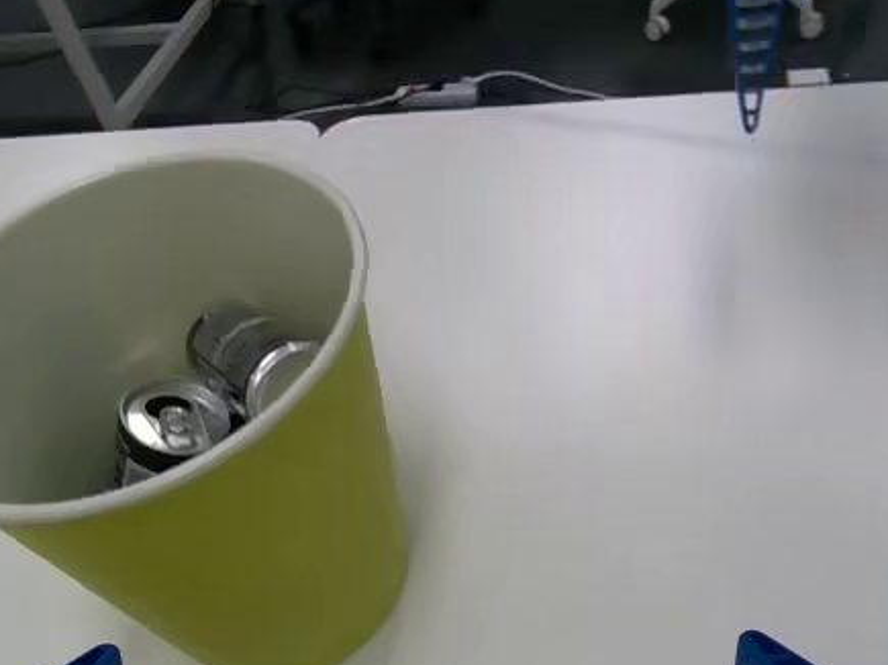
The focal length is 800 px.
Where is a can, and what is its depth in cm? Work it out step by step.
Position in the image: (160, 425)
Endpoints: (117, 445), (221, 397)
Apparent size = sqrt((221 - 117)**2 + (445 - 397)**2) = 115 px
Real size ~ 5.4 cm
Depth = focal length * real size / apparent size = 800 * 5.4 / 115 = 37.6 cm
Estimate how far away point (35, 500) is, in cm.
39.0
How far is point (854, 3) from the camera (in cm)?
231.2
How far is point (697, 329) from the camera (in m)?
0.57
